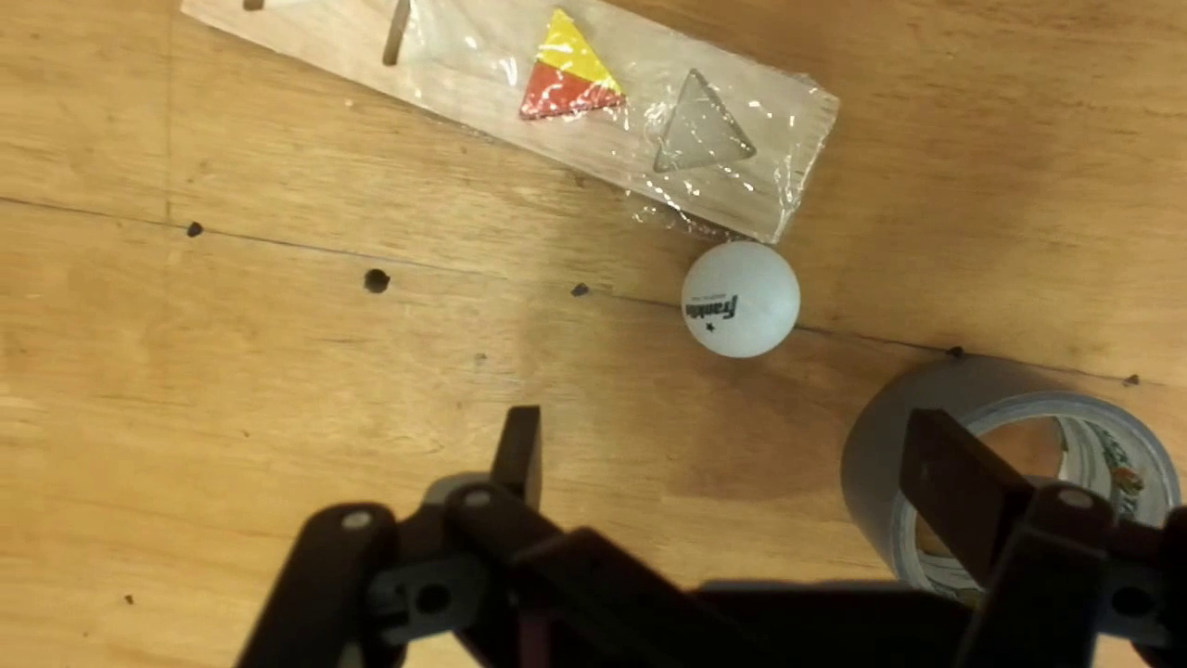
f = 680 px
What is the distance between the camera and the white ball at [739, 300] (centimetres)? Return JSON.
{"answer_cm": 21.8}
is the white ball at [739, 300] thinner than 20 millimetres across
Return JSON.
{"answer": false}
